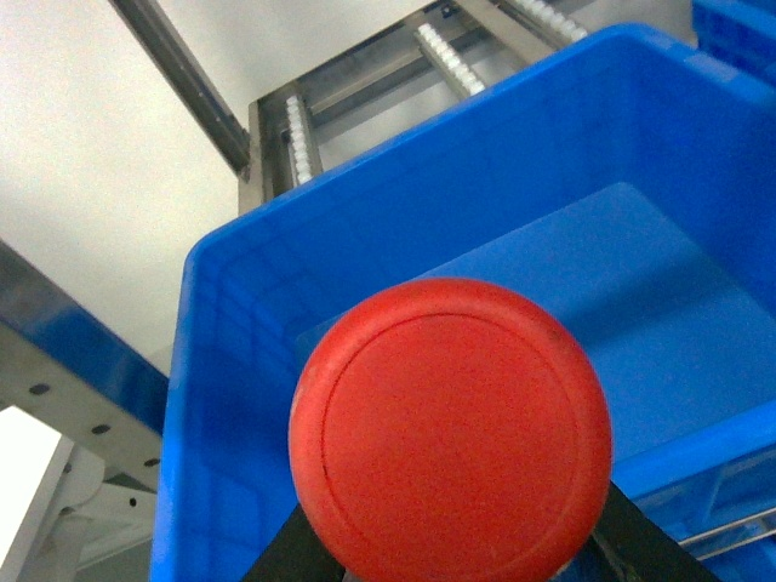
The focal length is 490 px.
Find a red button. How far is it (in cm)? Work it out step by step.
Position in the image: (450, 432)
Edges: (289, 429), (611, 429)
Apparent size = 611 - 289 = 322 px
Physical size ≈ 4.1 cm
Distance = focal length * physical size / apparent size = 490 * 4.1 / 322 = 6.2 cm
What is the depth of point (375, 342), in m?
0.062
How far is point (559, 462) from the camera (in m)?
0.061
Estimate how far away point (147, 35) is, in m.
0.739
